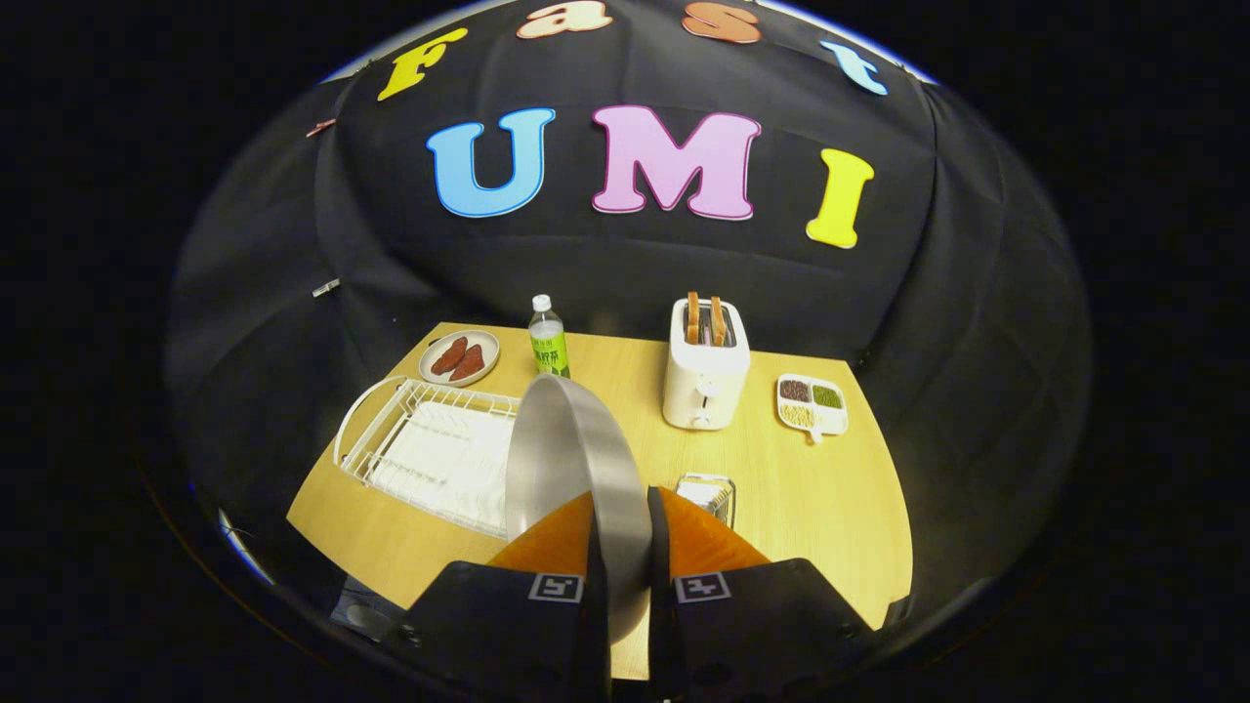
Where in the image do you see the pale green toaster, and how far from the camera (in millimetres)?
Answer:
Not in view
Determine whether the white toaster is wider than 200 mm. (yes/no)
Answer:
No
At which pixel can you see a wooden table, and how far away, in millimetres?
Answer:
x=820, y=498, 389 mm
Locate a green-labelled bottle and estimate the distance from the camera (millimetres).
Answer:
x=548, y=338, 494 mm
